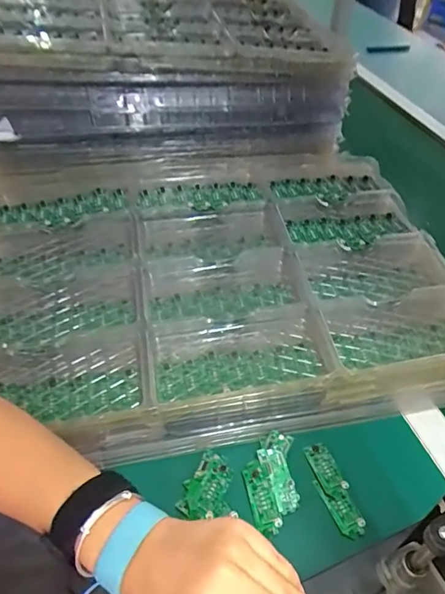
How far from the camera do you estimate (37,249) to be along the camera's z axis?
22.99 inches

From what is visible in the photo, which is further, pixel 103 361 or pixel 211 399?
pixel 103 361

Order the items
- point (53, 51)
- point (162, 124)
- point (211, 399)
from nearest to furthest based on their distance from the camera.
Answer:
point (211, 399) → point (53, 51) → point (162, 124)

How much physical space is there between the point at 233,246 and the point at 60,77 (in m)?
0.345

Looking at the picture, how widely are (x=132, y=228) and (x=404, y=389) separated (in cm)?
37.1

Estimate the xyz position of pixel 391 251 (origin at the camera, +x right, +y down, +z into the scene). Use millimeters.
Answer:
(211, -55, 574)

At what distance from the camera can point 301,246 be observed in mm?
561

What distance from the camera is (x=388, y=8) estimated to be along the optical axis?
7.390 feet

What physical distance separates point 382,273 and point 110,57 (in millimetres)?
458

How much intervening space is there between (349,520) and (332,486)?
31 millimetres

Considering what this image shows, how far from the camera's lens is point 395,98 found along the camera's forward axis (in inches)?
30.16

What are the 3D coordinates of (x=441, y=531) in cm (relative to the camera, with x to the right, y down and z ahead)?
(10.6, 11.4, 21.0)

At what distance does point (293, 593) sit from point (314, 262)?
0.378m

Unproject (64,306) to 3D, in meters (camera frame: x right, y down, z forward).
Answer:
(-0.168, 0.012, 0.513)

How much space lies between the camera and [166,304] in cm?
51.0

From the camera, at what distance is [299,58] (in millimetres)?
714

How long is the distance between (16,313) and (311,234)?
0.351 metres

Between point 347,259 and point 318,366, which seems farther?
point 347,259

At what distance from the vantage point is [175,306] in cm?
50.3

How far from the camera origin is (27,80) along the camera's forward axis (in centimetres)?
68.2

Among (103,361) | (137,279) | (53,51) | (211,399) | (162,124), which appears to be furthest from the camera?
(162,124)

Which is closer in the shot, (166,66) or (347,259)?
(347,259)

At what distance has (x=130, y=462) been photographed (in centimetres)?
42.8
